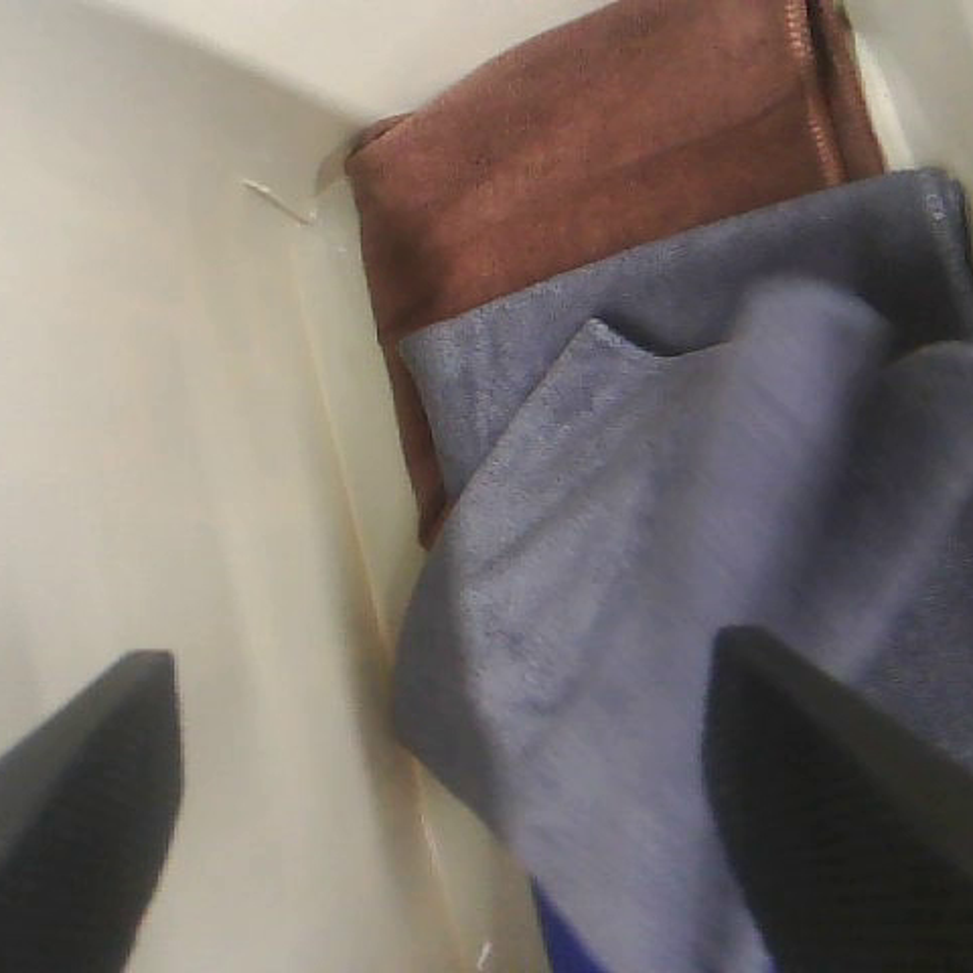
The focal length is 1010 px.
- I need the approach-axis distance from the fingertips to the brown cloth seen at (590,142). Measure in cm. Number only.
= 25
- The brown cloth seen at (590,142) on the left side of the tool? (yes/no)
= no
